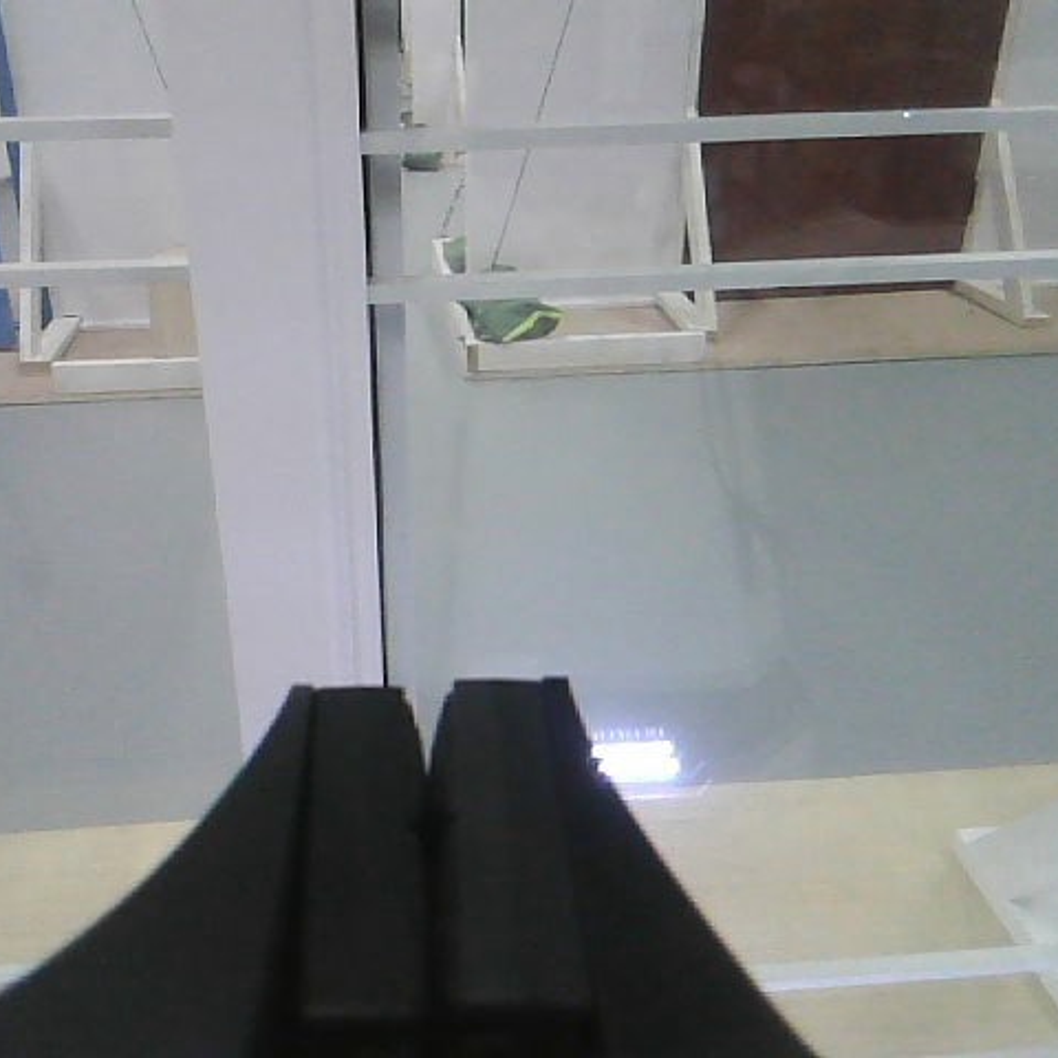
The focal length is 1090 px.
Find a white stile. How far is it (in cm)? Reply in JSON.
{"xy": [285, 397], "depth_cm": 49.6}
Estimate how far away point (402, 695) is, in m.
0.111
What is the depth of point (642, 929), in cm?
7.8
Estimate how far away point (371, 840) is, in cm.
8.9
